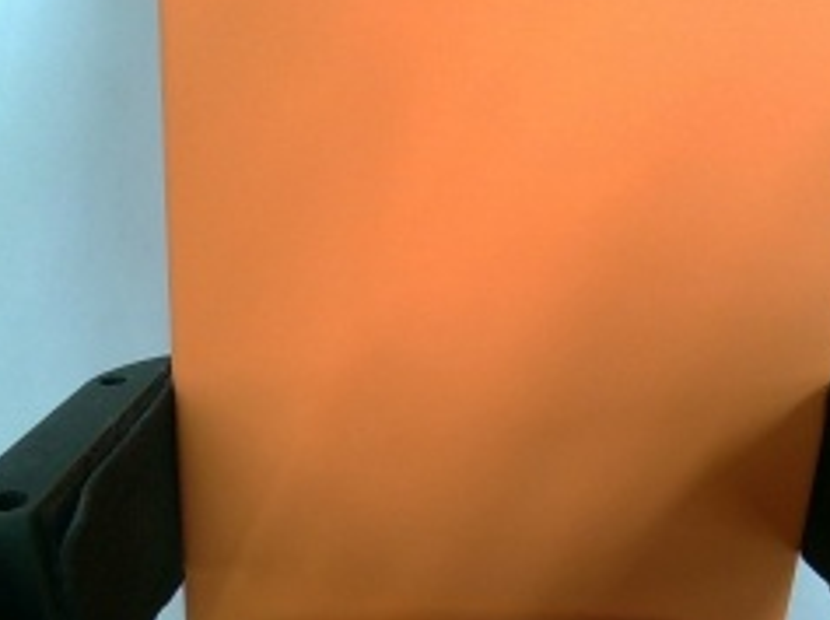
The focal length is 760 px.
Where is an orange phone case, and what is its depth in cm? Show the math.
Pixel: (520, 180)
Edges: (180, 399), (821, 399)
Size in the image = 821 - 180 = 641 px
Real size ≈ 6.9 cm
Distance = focal length * real size / size in the image = 760 * 6.9 / 641 = 8.2 cm
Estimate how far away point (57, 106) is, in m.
0.12
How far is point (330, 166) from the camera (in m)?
0.07
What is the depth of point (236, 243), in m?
0.08
